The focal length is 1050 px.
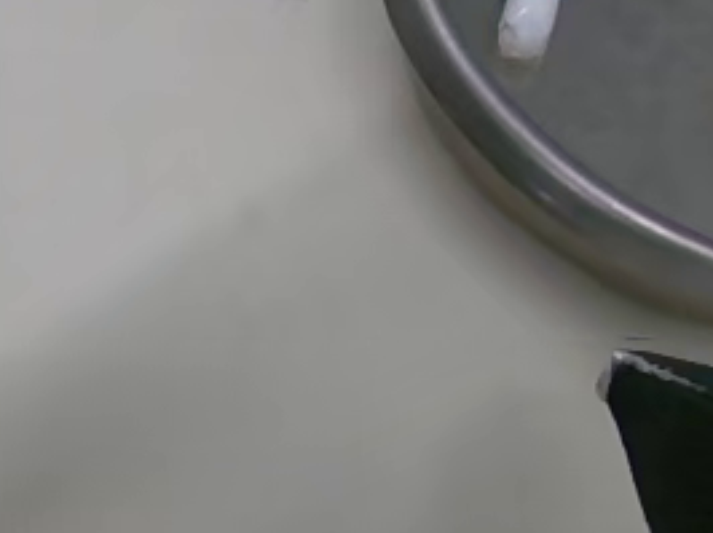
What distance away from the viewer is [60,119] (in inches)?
6.21

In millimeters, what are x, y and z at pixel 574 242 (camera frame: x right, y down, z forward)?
(28, -3, 143)

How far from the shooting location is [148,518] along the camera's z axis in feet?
0.44

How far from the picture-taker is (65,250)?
14.9 cm

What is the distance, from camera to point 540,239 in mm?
157

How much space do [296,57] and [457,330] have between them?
0.05 m

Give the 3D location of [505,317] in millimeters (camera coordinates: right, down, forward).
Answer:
(20, 7, 154)

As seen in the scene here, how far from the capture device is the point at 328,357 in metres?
0.15

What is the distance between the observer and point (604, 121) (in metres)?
0.17

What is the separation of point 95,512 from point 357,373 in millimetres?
41

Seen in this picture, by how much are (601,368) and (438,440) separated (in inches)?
1.01

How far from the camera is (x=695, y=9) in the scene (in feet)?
0.58

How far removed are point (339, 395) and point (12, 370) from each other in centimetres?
4.6

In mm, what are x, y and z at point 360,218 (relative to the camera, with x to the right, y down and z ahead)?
(0, -7, 158)

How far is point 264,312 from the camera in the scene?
150mm

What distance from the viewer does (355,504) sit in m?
0.14

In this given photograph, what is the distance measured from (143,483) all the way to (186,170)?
0.05 meters
